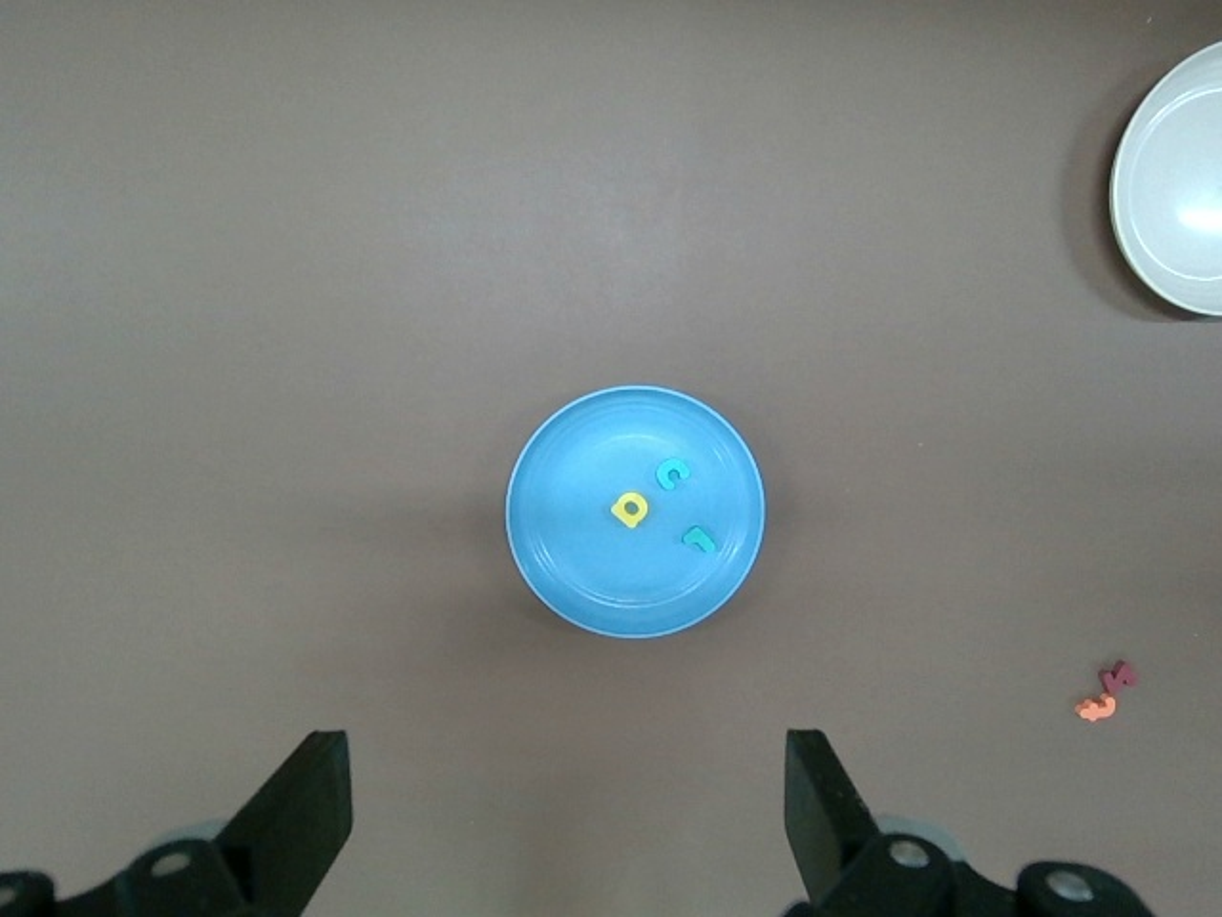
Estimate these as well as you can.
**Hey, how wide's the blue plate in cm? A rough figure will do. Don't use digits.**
Twenty centimetres

